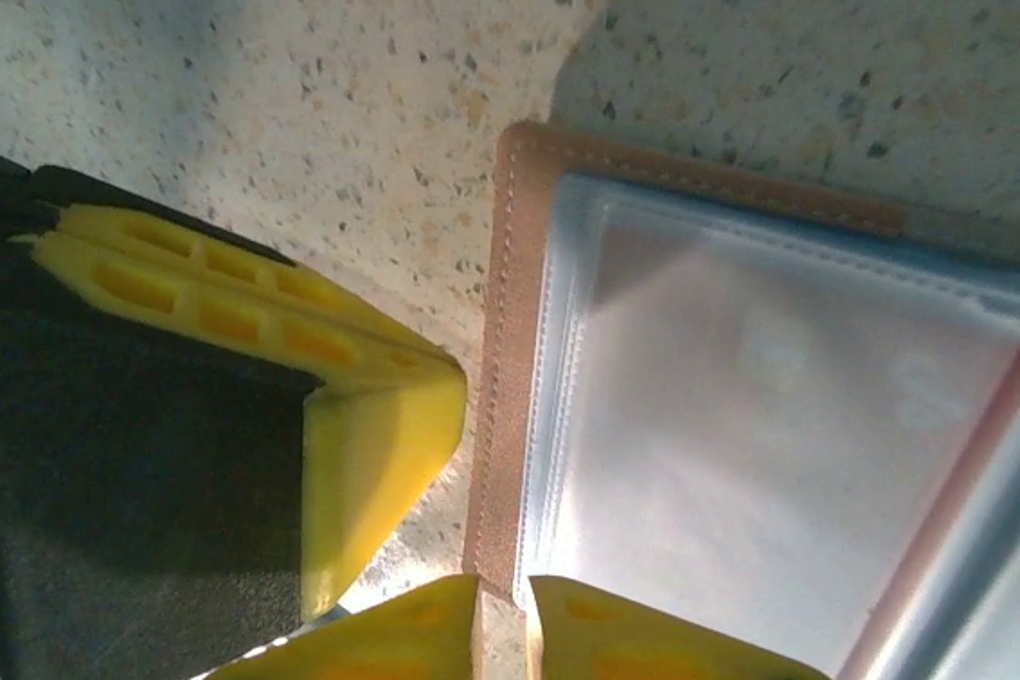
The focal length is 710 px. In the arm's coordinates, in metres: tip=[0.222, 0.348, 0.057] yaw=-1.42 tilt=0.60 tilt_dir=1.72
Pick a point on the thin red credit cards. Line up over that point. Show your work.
Thin red credit cards: pixel (968, 470)
Where the gripper would land: (623, 474)
Error right in the image ≈ 0.046 m
Error up in the image ≈ 0.020 m
Image right, in the arm's axes = (cos(yaw), sin(yaw)) = (cos(-1.42), sin(-1.42)) = (0.150, -0.989)
Image up, in the arm's axes = (-sin(yaw), cos(yaw)) = (0.989, 0.150)
Move = error right × image right + error up × image up = 0.046 × (0.150, -0.989) + 0.020 × (0.989, 0.150) = (0.027, -0.042) m
Target = tip + move = (0.222, 0.348) + (0.027, -0.042) = (0.249, 0.306) m
Distance to move = √(0.027² + (-0.042)²) = 0.050 m
Lined up to begin with (within 0.02 m)? 0.050 ≥ 0.02, so no
